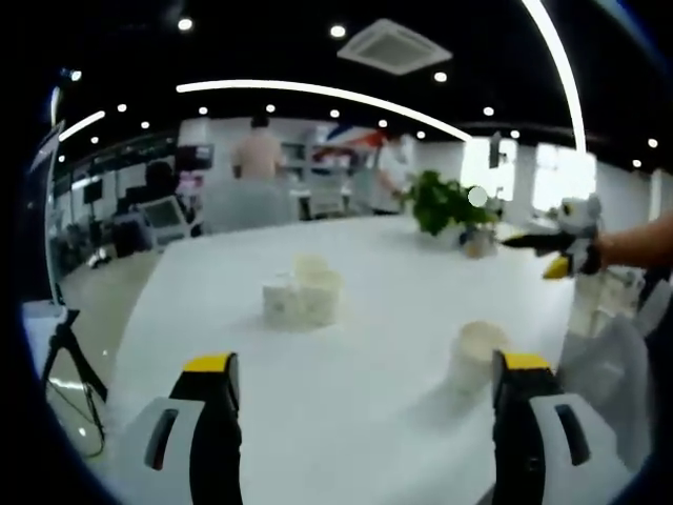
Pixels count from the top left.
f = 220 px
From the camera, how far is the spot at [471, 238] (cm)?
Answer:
81.1 cm.
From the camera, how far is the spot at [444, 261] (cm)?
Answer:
74.9 cm.
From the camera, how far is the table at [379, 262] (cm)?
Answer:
70.8 cm.
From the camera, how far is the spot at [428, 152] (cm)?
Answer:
640.7 cm.
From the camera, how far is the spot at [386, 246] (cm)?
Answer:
86.3 cm.
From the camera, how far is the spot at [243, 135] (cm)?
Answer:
395.8 cm.
